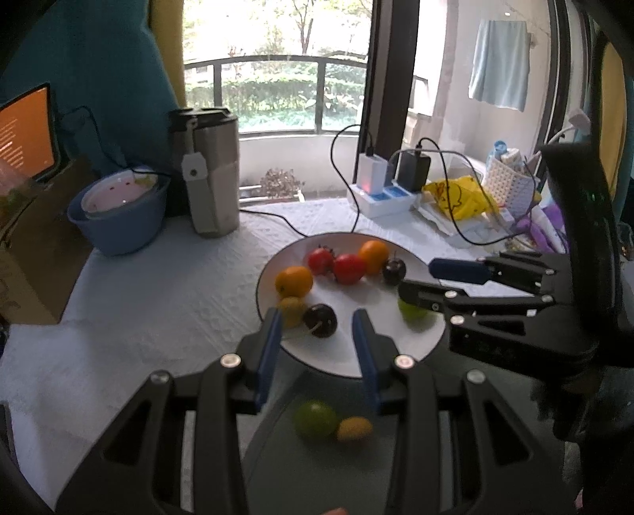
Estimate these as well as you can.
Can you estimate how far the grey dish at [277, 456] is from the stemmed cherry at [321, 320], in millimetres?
Around 112 mm
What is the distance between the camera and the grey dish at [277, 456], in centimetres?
Around 12.4 cm
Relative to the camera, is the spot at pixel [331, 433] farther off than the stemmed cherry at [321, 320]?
No
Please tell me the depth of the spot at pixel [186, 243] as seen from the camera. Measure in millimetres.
Around 292 mm
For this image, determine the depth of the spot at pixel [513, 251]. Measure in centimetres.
Around 15.5 cm
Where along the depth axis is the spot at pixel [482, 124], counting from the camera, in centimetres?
Around 135.7 cm
